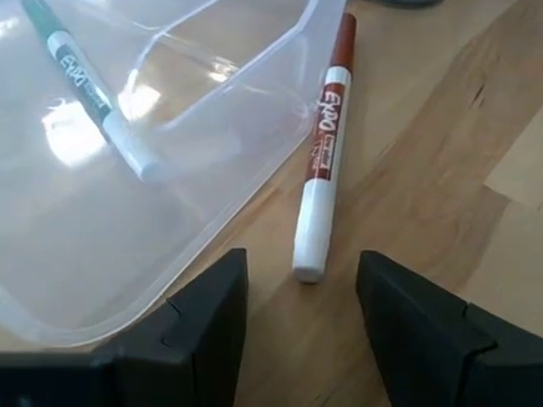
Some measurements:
The distance from the gripper fingertips to the brown-red marker near (x=322, y=142) is what in millimeters? Use a full sentence.
The straight-line distance between the gripper tips and the brown-red marker near (x=322, y=142) is 44mm.
Lining up with the green marker near (x=85, y=86) — what's the left/right and up/down move for the gripper in millimeters? Use a full sentence.
To center the green marker near (x=85, y=86) on the tool axis, the gripper moves 76mm left and 45mm up.
tcp to the green marker near (x=85, y=86) along the approach axis, how far
Answer in millimeters. Use a full sentence.
Along the gripper's pointing direction, the green marker near (x=85, y=86) lies ahead of the fingertips by 49mm.
